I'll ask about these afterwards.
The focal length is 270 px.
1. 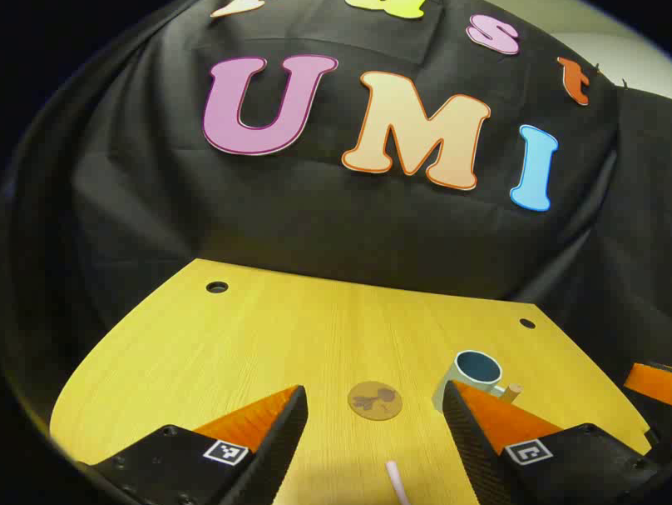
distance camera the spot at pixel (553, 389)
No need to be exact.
Depth: 0.32 meters.
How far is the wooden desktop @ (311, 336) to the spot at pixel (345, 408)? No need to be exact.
roughly 0.17 meters
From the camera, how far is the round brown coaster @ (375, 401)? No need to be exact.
Roughly 0.32 meters.
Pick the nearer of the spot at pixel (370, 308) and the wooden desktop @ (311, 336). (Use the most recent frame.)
It's the wooden desktop @ (311, 336).
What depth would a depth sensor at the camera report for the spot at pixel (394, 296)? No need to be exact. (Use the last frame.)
It's 0.67 meters away.
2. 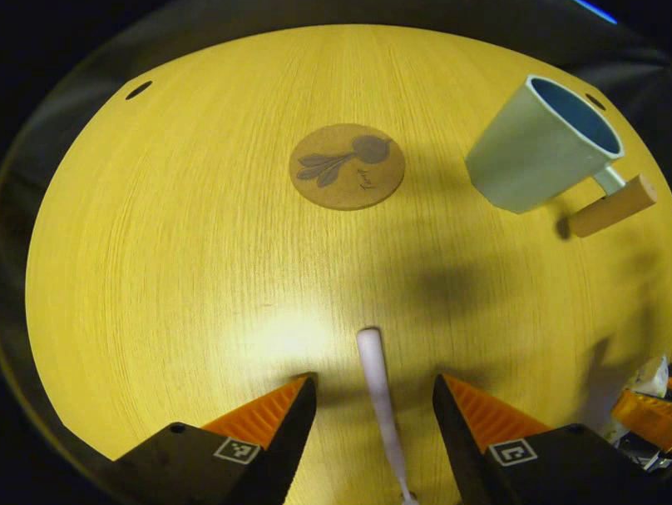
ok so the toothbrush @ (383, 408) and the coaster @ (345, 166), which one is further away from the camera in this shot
Looks like the coaster.
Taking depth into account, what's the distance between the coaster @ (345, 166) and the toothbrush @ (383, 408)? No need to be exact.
About 0.17 meters.
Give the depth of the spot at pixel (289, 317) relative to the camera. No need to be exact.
It's 0.14 meters away.
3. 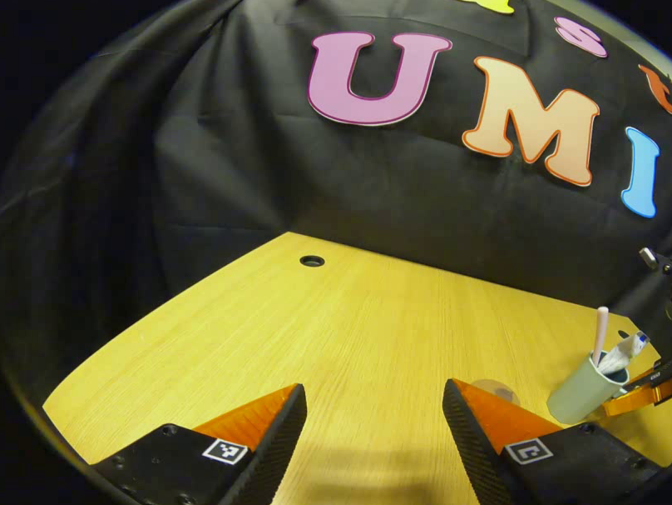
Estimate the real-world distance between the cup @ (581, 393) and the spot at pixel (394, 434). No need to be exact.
Looks like 0.23 meters.
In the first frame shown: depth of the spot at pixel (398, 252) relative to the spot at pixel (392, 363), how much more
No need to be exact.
The gap is 0.27 meters.
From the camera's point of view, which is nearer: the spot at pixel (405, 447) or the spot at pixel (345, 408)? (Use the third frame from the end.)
Going with the spot at pixel (405, 447).
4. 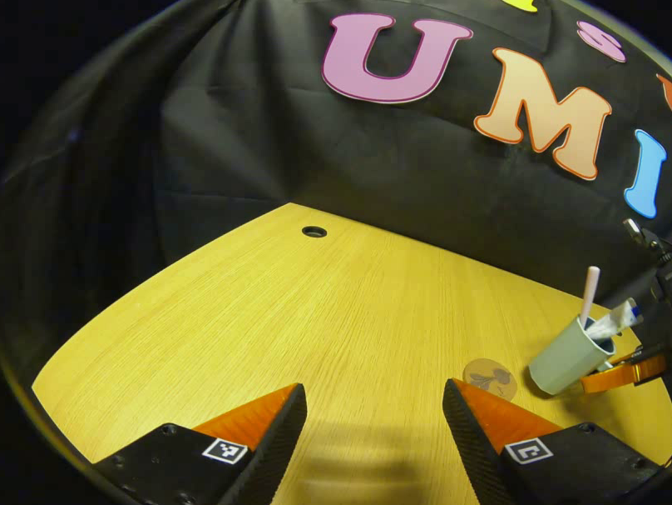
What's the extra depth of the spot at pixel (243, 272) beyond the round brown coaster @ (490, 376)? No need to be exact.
0.12 meters more distance.
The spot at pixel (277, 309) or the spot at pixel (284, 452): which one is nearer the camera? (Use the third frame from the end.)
The spot at pixel (284, 452) is closest.
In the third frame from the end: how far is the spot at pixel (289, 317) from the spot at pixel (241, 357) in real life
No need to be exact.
The distance is about 0.04 meters.
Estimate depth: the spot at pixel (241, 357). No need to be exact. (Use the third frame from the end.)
I'd say 0.14 meters.
